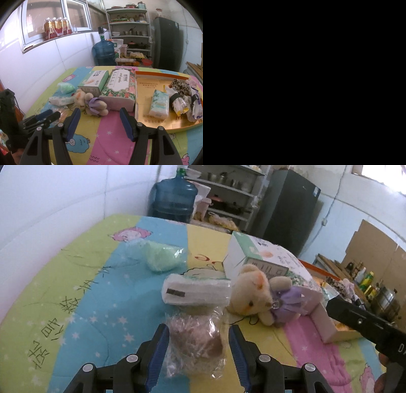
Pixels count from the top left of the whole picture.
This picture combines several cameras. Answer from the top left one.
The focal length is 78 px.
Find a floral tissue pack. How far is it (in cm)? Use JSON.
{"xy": [119, 89], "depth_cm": 17.9}
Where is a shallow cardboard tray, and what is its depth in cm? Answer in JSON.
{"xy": [143, 81], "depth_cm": 26.6}
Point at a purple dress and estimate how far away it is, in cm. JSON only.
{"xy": [91, 104], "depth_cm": 17.2}
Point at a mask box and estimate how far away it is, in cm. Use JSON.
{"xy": [94, 81], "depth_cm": 20.8}
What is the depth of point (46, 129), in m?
0.061
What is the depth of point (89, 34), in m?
0.794
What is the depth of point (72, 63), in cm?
62.1
